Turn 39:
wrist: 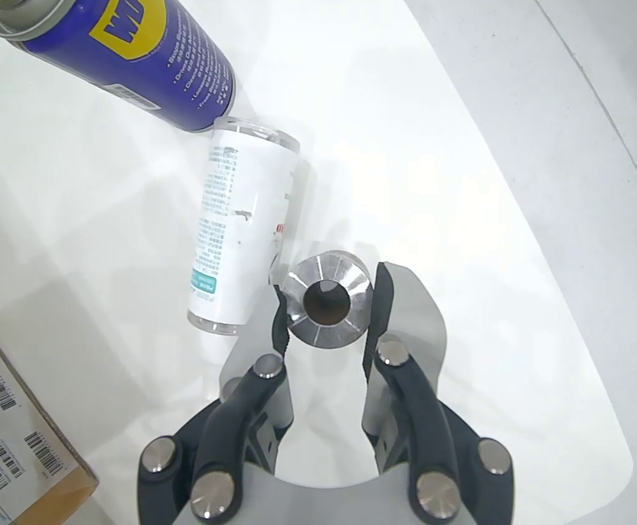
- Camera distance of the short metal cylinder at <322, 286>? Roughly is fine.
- 11 centimetres
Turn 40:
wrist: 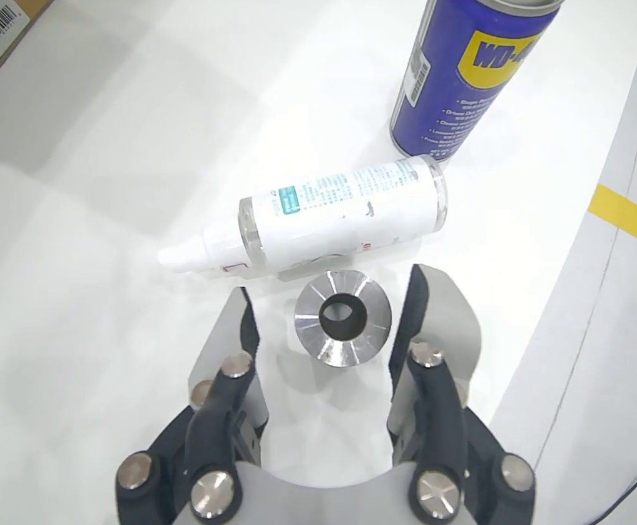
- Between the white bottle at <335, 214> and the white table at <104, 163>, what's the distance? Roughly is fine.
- 15 centimetres
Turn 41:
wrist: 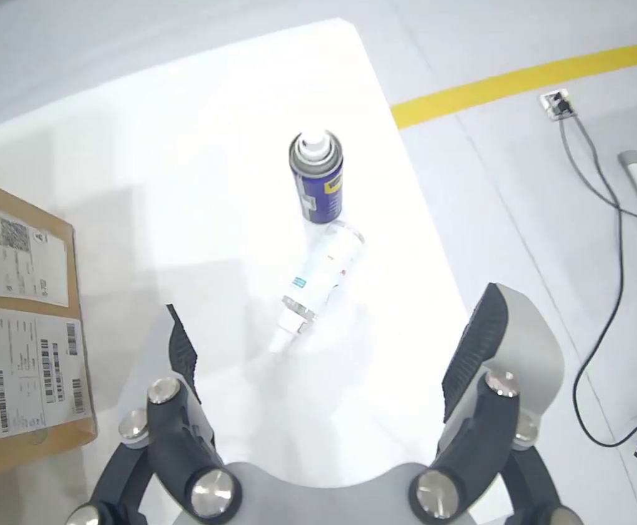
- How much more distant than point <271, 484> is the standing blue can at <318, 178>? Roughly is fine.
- 18 centimetres
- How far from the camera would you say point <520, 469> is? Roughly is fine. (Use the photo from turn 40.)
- 6 centimetres
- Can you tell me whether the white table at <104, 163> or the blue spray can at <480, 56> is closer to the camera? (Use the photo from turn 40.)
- the blue spray can
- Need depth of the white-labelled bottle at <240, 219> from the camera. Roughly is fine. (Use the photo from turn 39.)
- 13 centimetres
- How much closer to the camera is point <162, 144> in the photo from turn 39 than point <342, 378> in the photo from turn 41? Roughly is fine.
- 12 centimetres
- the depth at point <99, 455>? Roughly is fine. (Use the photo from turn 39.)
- 21 centimetres
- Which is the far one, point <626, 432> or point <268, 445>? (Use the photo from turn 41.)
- point <626, 432>
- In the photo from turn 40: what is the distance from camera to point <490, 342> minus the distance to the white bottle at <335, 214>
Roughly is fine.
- 3 centimetres
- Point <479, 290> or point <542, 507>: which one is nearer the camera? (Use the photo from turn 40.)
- point <479, 290>
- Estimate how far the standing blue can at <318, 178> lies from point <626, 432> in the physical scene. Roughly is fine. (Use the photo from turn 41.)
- 111 centimetres
